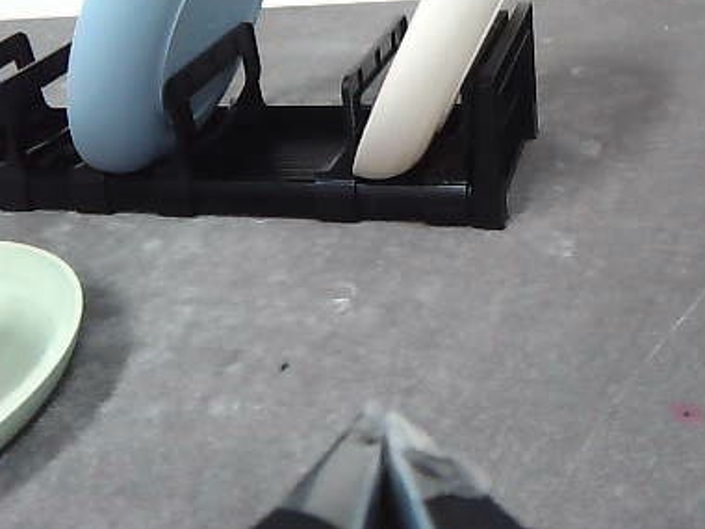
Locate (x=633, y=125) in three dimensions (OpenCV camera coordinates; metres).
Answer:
(0.167, -0.083, 0.492)

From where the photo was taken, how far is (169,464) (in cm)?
31.6

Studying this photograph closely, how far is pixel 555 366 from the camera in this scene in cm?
32.6

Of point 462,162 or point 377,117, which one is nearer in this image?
point 377,117

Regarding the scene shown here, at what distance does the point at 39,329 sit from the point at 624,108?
1.176ft

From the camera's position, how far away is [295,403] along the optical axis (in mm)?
334

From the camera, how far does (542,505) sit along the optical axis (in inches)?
10.66

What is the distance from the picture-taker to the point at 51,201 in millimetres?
514

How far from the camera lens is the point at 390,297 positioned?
0.39 metres

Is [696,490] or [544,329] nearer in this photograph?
[696,490]

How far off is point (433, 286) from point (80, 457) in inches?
6.56

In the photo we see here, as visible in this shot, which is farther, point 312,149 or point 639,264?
point 312,149

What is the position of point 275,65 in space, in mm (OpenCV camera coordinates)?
(-62, -161, 683)

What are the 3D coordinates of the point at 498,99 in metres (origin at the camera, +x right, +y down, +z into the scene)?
(0.068, -0.077, 0.388)

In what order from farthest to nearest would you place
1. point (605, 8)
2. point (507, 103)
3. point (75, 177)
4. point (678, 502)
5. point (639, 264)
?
1. point (605, 8)
2. point (75, 177)
3. point (507, 103)
4. point (639, 264)
5. point (678, 502)

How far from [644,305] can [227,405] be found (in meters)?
0.18

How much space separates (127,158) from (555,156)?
240 millimetres

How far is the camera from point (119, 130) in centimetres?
44.0

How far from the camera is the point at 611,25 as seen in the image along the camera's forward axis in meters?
0.64

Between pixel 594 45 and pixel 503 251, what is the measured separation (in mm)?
280

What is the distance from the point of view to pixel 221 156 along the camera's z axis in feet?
1.69

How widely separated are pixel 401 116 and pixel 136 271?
16.4 centimetres

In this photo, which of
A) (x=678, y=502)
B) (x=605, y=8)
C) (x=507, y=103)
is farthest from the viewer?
(x=605, y=8)
